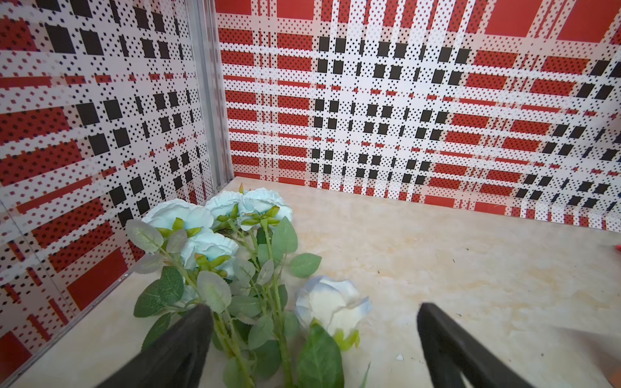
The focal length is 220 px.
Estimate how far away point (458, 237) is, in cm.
38.9
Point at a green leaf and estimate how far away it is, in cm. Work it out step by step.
Pixel: (320, 365)
Opposite edges: (300, 355), (341, 355)
Span in pixels = 341 - 300 = 41 px
Actual span: about 3.3 cm
Distance = focal length * actual span / span in pixels = 220 * 3.3 / 41 = 17.7 cm
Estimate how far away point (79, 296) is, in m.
0.27
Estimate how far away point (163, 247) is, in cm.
24.1
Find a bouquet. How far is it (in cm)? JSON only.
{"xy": [190, 239], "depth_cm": 26.1}
